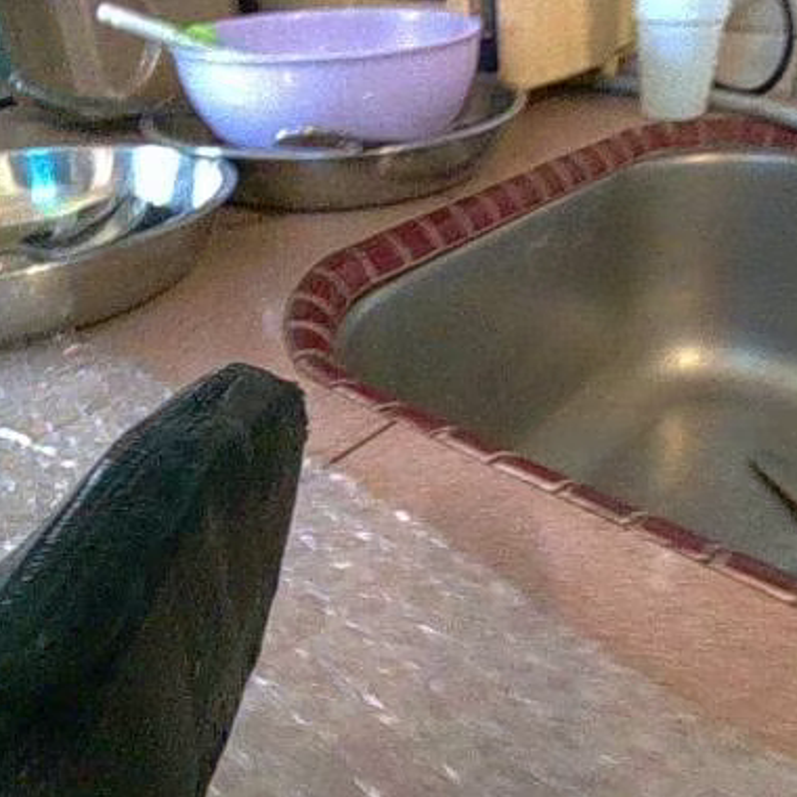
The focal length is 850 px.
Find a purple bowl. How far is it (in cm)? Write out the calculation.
Pixel: (376, 74)
Endpoints: (183, 84), (474, 68)
Span in pixels = sqrt((474 - 183)^2 + (84 - 68)^2) = 291 px
Actual span: about 12.6 cm
Depth = focal length * actual span / span in pixels = 850 * 12.6 / 291 = 36.8 cm
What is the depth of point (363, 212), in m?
0.357
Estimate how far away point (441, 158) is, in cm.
35.3
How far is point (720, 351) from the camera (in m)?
0.491
